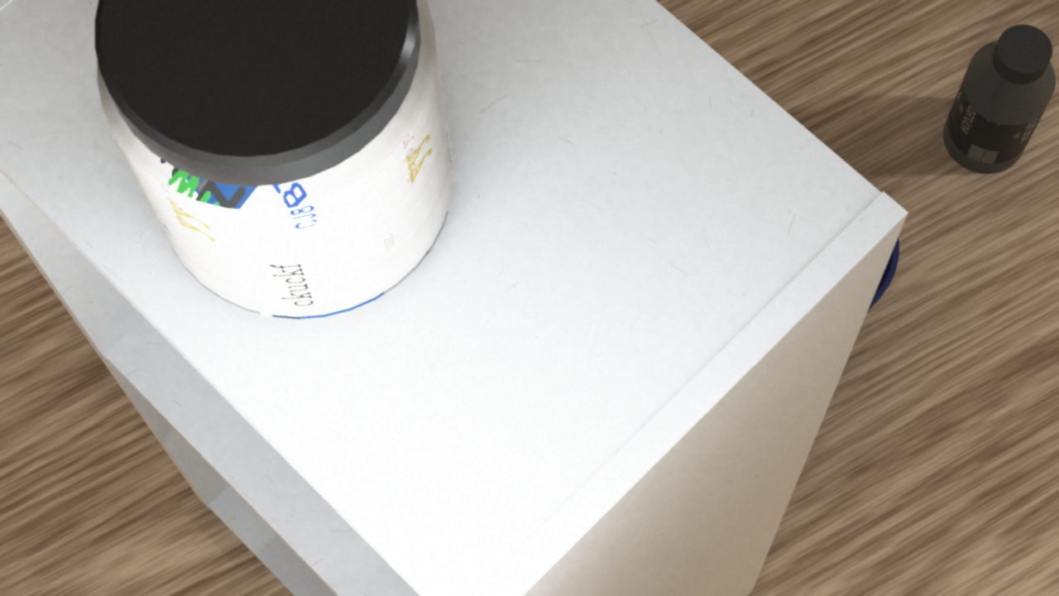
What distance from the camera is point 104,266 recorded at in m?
0.569

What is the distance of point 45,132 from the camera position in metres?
0.585

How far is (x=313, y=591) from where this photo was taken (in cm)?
105.2

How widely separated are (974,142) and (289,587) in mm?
464

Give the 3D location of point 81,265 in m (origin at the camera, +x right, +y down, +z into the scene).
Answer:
(-0.176, -0.013, 0.759)

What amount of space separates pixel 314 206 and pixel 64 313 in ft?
2.216

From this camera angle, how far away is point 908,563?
1.061m

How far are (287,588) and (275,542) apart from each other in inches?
1.03

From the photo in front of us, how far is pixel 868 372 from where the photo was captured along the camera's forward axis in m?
1.101

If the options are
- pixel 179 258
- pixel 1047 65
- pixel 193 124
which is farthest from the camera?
pixel 1047 65

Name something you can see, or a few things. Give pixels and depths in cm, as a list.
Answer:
- bottle (1000, 100): 106.7 cm

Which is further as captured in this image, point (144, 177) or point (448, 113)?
point (448, 113)

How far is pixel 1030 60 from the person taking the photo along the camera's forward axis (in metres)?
1.046

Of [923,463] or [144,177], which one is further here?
[923,463]

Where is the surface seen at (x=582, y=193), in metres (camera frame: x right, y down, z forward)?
(0.016, -0.031, 0.574)

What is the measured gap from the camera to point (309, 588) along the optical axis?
105.3cm

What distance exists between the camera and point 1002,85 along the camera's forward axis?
41.78 inches

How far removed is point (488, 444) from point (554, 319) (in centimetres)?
4.2
